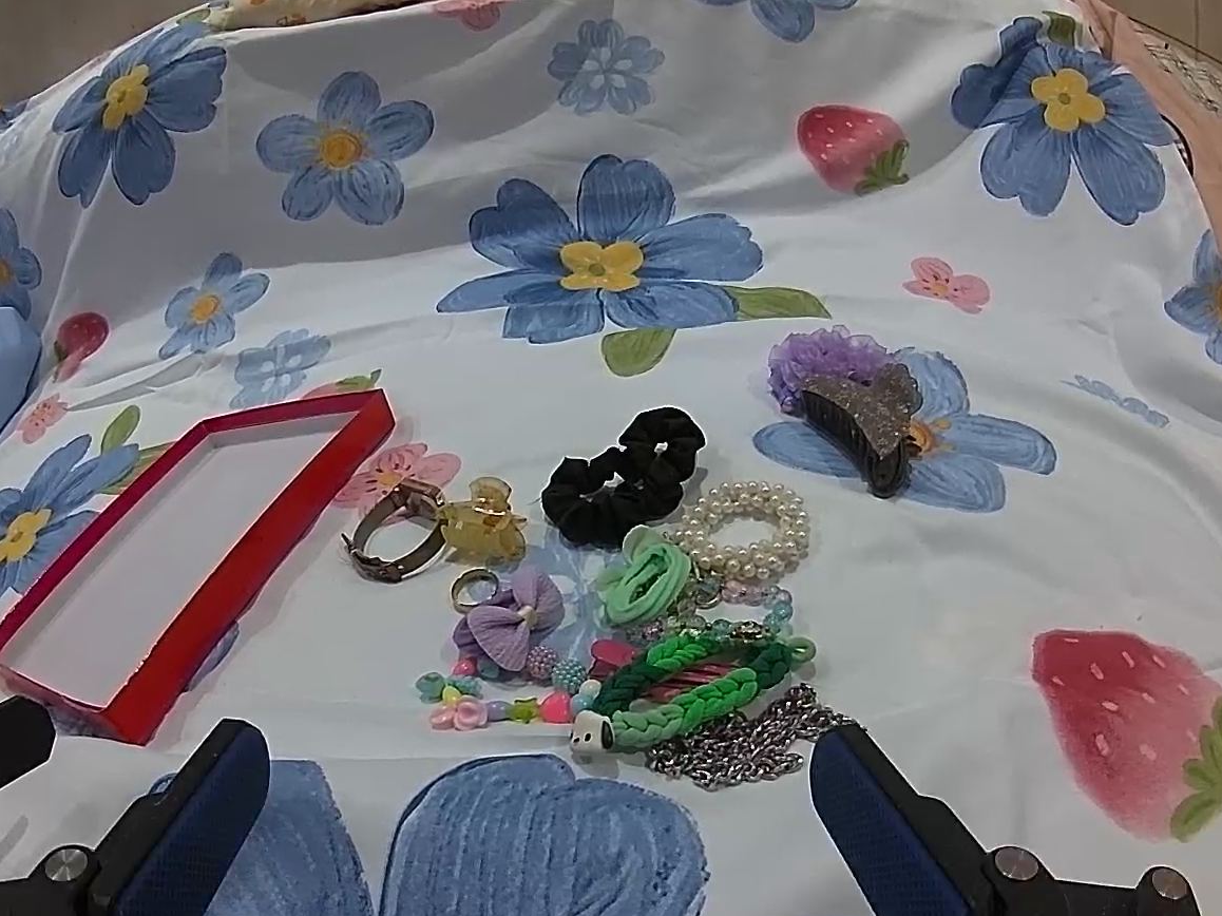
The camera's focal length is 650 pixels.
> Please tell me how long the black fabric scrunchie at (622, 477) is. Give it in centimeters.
about 8.8 cm
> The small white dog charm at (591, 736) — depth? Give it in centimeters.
about 20.6 cm
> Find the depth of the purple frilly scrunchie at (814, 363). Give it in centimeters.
about 35.2 cm
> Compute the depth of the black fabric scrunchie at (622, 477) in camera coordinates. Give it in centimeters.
about 32.3 cm
